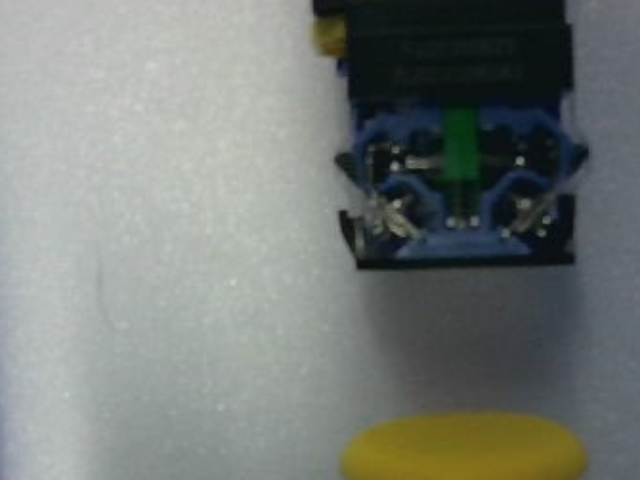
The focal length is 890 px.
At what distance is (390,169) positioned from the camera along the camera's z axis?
13.1cm

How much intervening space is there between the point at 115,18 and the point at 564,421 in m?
0.108

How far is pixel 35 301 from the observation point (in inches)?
6.49

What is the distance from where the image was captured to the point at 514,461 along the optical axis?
0.135 m

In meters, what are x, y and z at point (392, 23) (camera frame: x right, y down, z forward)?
(0.011, -0.031, 0.130)

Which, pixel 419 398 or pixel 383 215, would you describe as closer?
pixel 383 215

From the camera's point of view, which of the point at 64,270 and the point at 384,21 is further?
the point at 64,270

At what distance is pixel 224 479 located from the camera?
0.528 feet

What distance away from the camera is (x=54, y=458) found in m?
0.164

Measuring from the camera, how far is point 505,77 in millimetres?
128

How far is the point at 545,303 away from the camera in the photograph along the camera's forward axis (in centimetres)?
15.7

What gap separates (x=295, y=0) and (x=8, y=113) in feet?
0.182

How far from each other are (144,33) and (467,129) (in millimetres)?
66

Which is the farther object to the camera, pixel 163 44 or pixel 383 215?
pixel 163 44

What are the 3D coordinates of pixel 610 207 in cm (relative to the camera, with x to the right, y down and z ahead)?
(5.2, -0.6, 15.7)

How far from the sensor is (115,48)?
0.542 feet

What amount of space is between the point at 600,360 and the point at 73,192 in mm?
100

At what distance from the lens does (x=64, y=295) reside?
16.4cm

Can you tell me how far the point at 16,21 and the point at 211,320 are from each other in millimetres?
64

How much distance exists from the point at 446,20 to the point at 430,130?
16 mm

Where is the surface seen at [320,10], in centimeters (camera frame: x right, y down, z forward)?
(0.0, -3.3, 13.3)
